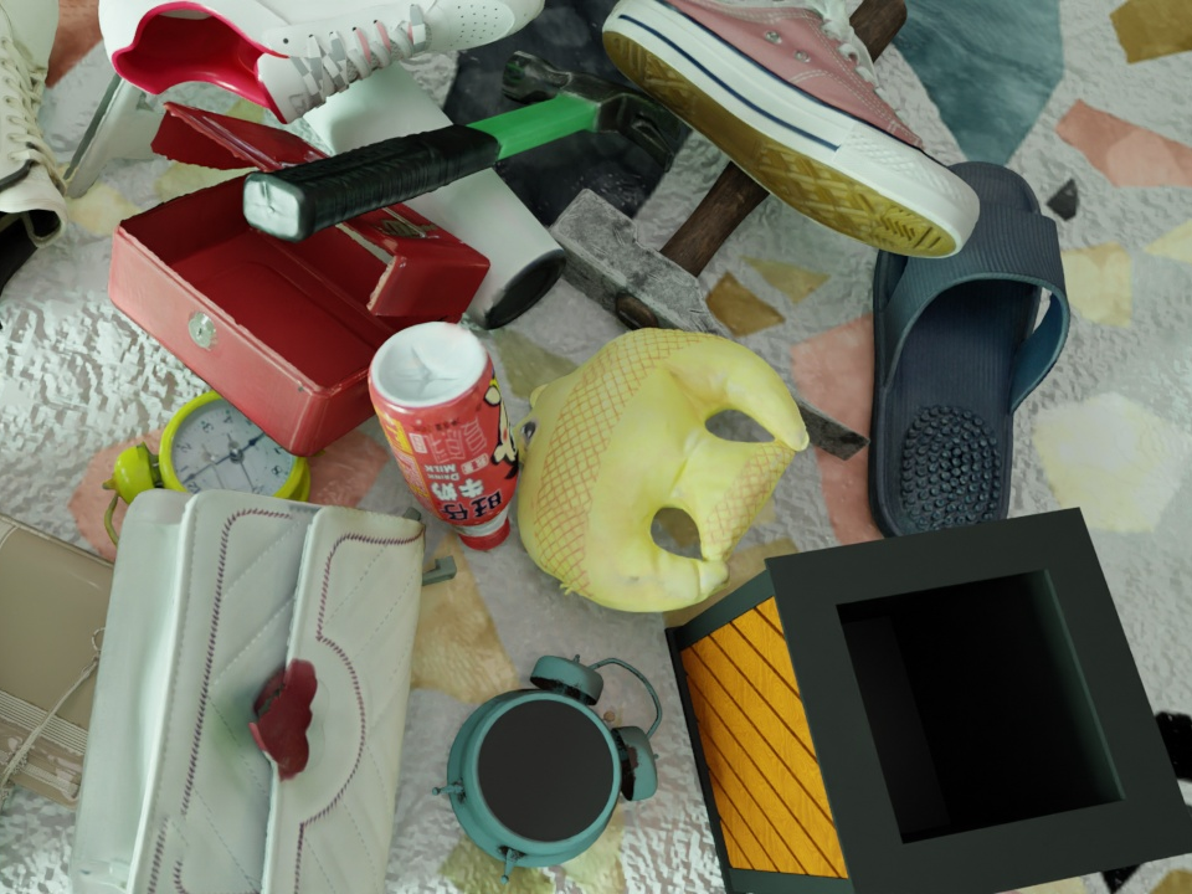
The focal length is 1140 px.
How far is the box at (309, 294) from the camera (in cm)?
60.6
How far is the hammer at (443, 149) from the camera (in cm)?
58.3
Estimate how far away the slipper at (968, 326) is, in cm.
65.3
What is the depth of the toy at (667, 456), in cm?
61.2
